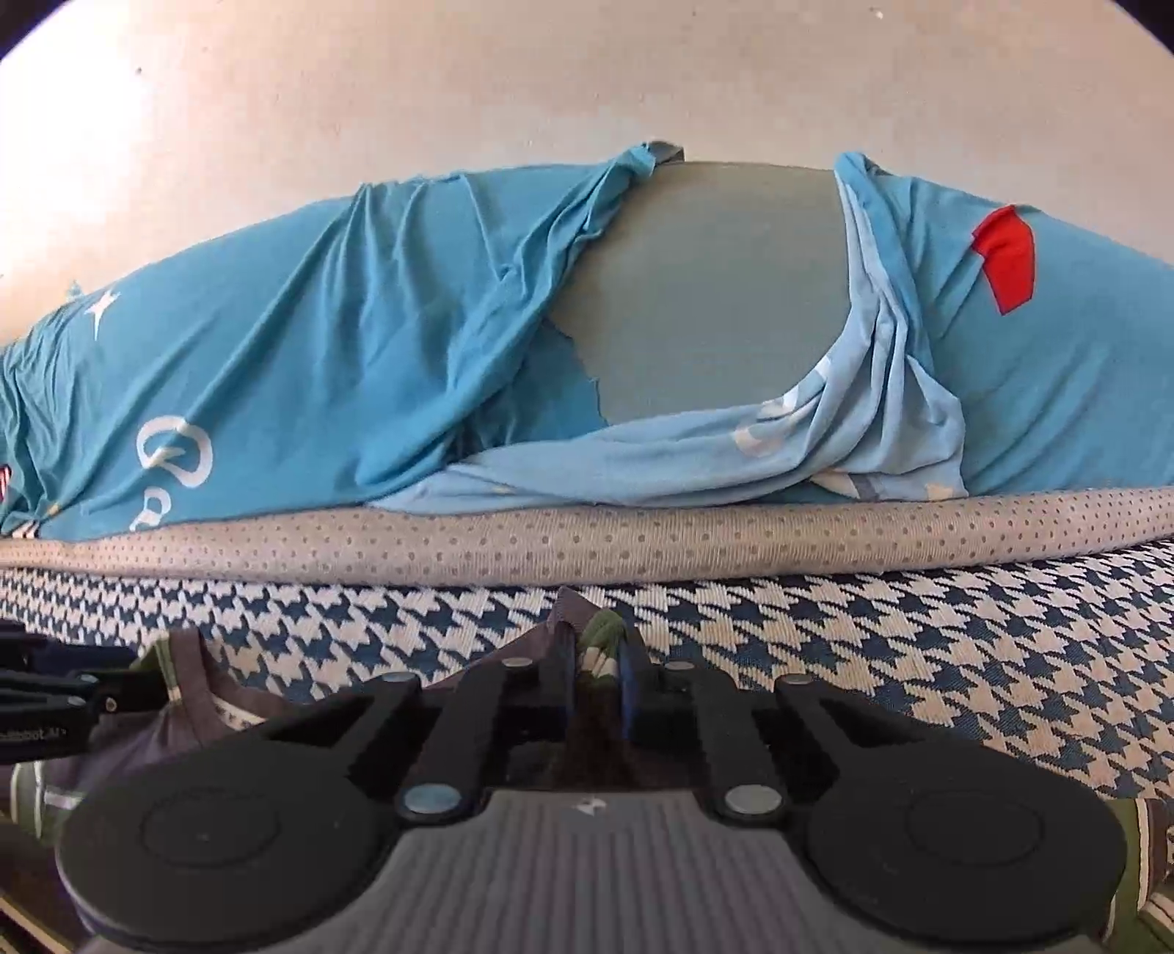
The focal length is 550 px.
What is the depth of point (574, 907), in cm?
4.0
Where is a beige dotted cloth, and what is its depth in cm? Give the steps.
Position in the image: (356, 544)
Endpoints: (586, 507), (588, 584)
Size in the image = √((588 − 586)² + (584 − 507)²) = 77 px
Physical size ≈ 3.2 cm
Depth = focal length × physical size ÷ size in the image = 550 × 3.2 ÷ 77 = 22.9 cm
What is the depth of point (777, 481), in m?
0.220
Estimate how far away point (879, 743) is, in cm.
6.7
